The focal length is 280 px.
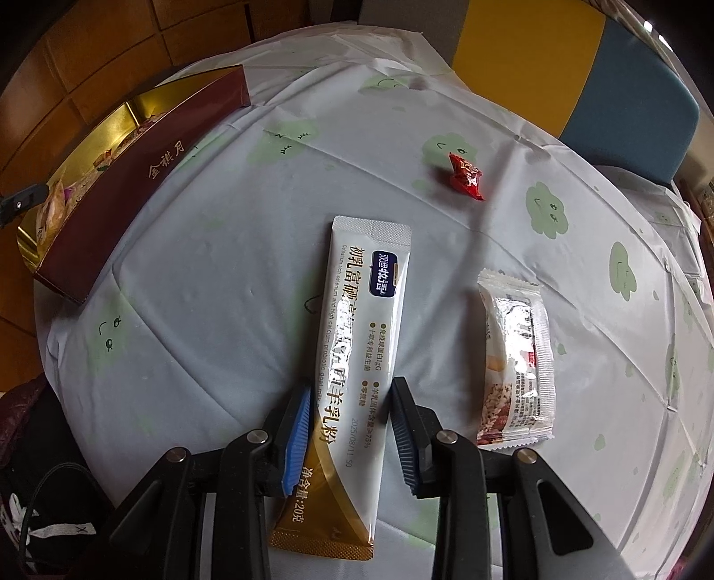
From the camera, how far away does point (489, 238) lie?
0.154 m

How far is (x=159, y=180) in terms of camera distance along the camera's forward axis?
0.552ft

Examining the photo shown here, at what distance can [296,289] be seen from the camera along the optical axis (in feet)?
0.454

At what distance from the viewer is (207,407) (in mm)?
114

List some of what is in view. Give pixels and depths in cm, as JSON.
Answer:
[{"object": "long milk stick", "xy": [361, 357], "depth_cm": 11.6}]

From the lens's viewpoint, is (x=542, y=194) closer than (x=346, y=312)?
No

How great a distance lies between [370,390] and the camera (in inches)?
4.38

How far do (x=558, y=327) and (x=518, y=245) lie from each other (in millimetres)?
60

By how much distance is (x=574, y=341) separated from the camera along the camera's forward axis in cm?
13.1

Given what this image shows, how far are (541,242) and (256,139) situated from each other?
0.764 feet

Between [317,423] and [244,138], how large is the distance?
21.9 centimetres

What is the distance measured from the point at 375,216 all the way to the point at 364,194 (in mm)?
19

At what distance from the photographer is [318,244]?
0.487ft

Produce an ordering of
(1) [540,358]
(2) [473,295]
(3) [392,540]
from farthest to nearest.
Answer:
(2) [473,295]
(1) [540,358]
(3) [392,540]

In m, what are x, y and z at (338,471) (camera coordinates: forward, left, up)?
(0.098, 0.005, -0.065)

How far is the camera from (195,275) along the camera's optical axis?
0.140 metres

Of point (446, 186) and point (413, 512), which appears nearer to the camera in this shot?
point (413, 512)

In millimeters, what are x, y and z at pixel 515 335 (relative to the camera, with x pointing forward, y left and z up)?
(120, -83, -12)
